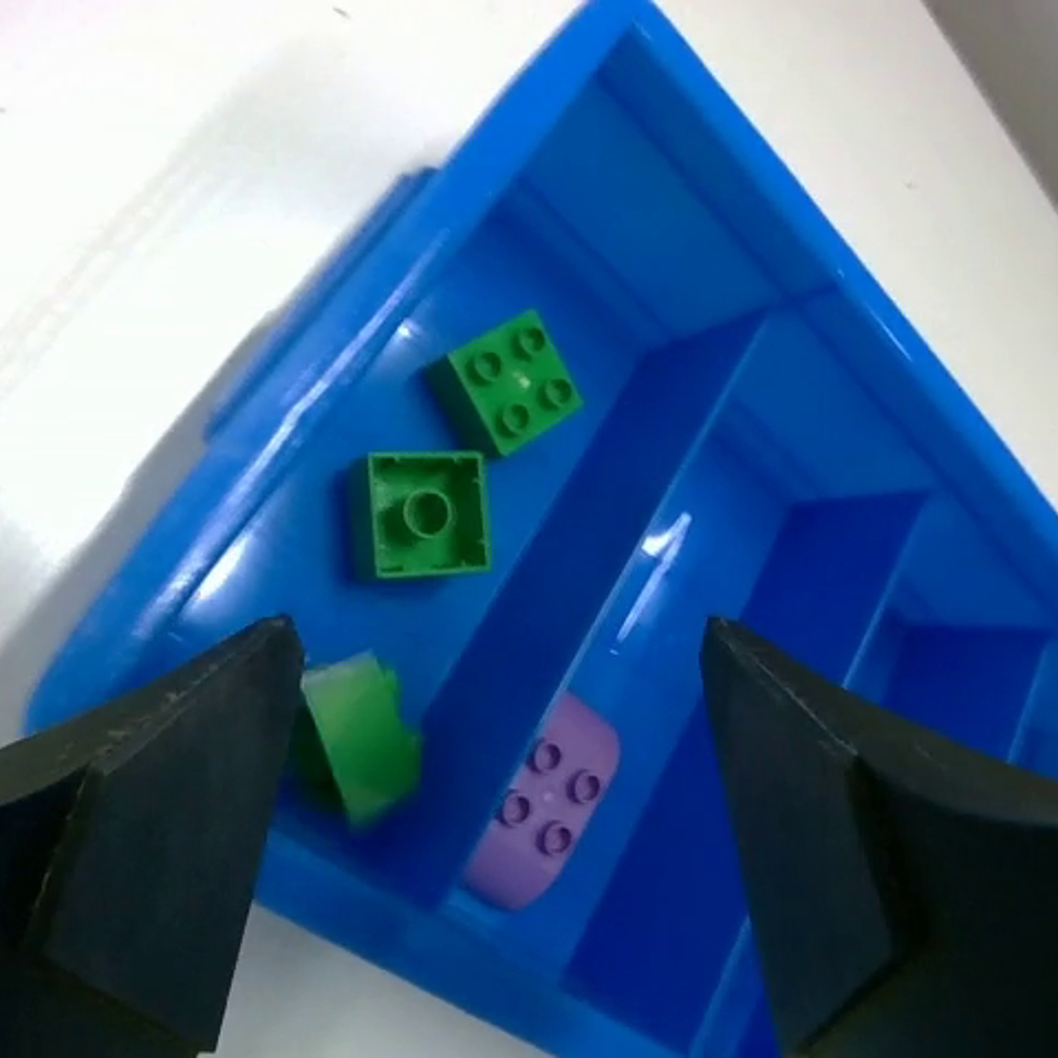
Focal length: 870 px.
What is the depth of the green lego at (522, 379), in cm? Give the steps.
True size ≈ 3.5 cm
Edges: (450, 418), (561, 359)
Apparent size = √((561 − 450)² + (418 − 359)²) = 126 px
Distance from the camera = focal length × true size / apparent size = 870 × 3.5 / 126 = 24.2 cm
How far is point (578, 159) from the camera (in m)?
0.23
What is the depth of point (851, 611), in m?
0.26
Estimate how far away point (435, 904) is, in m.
0.18
